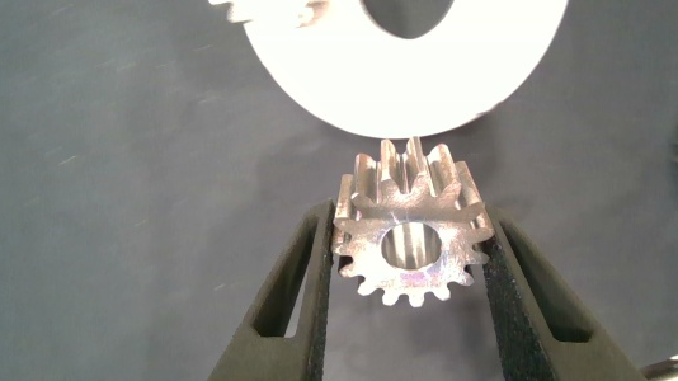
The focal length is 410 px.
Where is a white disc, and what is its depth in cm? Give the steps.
Pixel: (389, 86)
Edge pixels: (268, 69), (532, 69)
Size in pixels = 532 - 268 = 264 px
Real size: about 12.3 cm
Distance = focal length * real size / size in pixels = 410 * 12.3 / 264 = 19.1 cm
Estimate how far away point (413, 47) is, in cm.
18.7
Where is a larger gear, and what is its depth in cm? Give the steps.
Pixel: (412, 220)
Edge pixels: (336, 215), (491, 229)
Size in pixels = sqrt((491 - 336)^2 + (229 - 215)^2) = 156 px
Real size: about 3.9 cm
Distance = focal length * real size / size in pixels = 410 * 3.9 / 156 = 10.2 cm
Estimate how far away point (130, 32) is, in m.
0.177
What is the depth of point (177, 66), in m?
0.184
